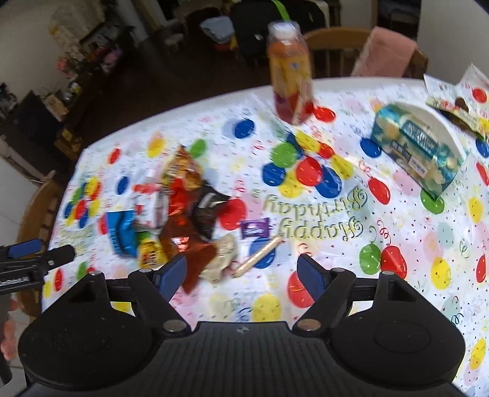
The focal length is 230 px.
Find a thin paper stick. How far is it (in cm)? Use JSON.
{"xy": [260, 256], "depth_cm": 29.6}
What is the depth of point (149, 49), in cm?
277.4
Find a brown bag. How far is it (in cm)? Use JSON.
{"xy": [186, 244], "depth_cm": 27.8}
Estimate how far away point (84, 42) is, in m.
2.129
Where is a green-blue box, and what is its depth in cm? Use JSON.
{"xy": [419, 149], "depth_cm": 24.5}
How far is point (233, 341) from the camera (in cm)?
4.9
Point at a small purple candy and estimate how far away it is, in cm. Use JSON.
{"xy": [255, 227], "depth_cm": 32.0}
